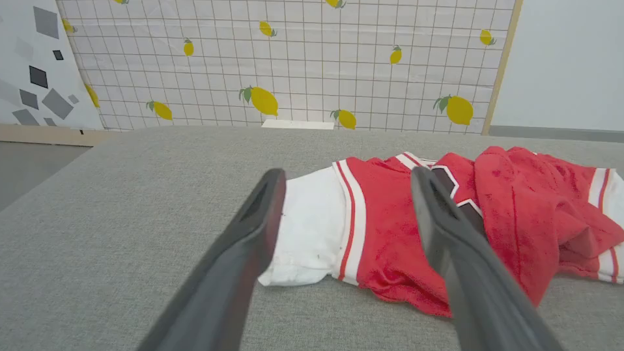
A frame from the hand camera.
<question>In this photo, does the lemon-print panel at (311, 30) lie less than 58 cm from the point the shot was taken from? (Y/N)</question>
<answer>N</answer>
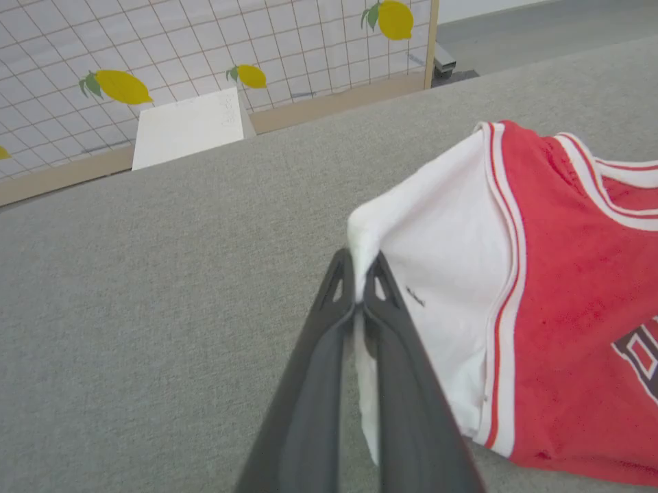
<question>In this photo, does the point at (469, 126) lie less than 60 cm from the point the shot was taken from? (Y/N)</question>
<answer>Y</answer>
